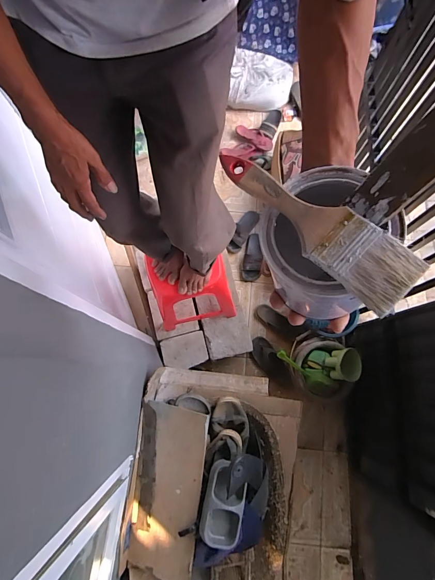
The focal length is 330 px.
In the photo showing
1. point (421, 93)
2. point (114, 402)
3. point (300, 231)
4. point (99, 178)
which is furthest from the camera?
point (421, 93)

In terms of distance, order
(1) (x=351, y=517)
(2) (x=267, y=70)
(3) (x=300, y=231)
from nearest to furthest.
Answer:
(3) (x=300, y=231) < (1) (x=351, y=517) < (2) (x=267, y=70)

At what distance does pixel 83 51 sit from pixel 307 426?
1657 millimetres

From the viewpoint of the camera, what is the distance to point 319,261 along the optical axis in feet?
0.78

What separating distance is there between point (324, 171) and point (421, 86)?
127.6 centimetres

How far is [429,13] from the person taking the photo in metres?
1.12

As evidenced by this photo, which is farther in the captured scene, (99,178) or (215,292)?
(215,292)

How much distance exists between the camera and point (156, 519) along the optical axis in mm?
980

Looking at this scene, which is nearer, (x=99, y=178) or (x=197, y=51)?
(x=197, y=51)

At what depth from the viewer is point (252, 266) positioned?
68.24 inches

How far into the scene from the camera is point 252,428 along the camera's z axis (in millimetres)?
1018

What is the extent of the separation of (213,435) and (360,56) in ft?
3.21

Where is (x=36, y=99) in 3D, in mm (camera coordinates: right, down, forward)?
(-230, -242, 417)

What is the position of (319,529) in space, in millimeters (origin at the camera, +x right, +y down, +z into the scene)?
(460, 1078, 1484)

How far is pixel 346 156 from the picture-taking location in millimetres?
360

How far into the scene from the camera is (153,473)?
1.01 m

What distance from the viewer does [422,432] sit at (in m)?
1.07

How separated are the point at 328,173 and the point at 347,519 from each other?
1.74 m

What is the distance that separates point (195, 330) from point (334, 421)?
793 mm

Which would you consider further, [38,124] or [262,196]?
[38,124]

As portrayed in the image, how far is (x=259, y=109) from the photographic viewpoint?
200.3 cm

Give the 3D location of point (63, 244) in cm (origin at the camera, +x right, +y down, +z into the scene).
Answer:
(-46.0, -13.7, 98.3)

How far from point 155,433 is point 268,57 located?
2146 mm
